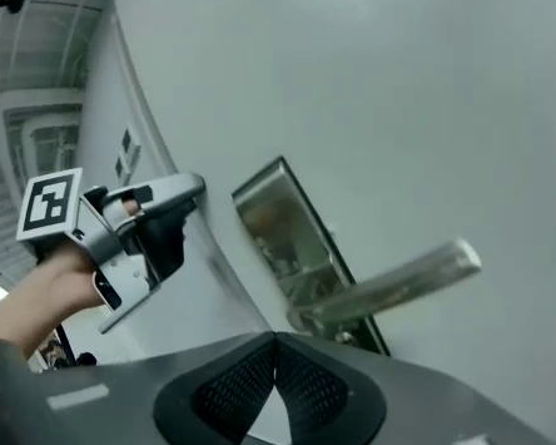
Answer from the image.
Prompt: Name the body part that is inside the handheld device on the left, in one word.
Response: Hand

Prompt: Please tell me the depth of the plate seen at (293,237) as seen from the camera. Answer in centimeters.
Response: 17.6 centimetres

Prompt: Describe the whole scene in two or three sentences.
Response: A shiny metal lever on a reflective rectangular plate is mounted on a plain pale surface, seen at a tilt. On the left, a person's hand holds a grey and black device with a square black-and-white marker on it. Two dark, textured gripper fingers come up from the bottom of the view.

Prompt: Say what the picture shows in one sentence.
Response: It shows a tilted, wide-angle view of a metal lever handle on a pale surface, with a hand holding a marked device on the left and dark gripper fingers at the bottom.

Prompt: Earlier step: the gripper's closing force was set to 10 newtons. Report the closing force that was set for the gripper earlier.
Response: The gripper's closing force was set to 10 newtons.

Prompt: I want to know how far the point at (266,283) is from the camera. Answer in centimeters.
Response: 20.9 centimetres

